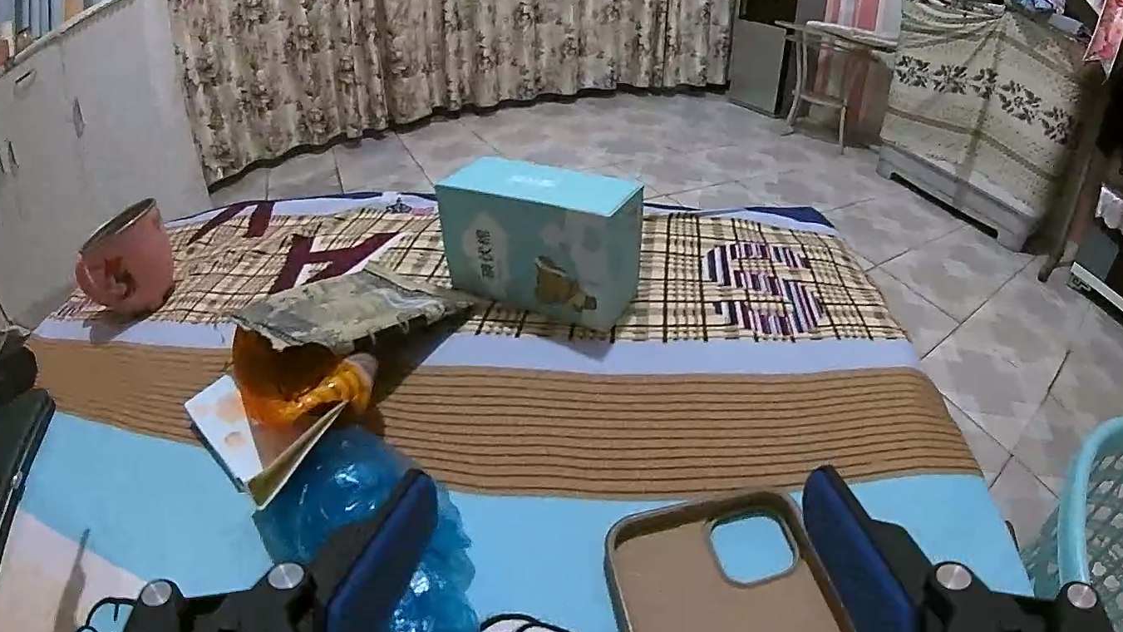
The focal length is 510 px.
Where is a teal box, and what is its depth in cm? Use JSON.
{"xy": [537, 240], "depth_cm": 25.9}
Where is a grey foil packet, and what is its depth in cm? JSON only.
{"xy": [350, 311], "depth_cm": 23.2}
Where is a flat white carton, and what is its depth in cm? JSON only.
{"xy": [254, 448], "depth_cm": 19.1}
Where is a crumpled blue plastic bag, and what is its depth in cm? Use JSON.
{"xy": [344, 485], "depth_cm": 14.2}
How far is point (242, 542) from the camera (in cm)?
15.6
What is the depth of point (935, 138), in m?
1.624
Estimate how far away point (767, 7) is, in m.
2.262
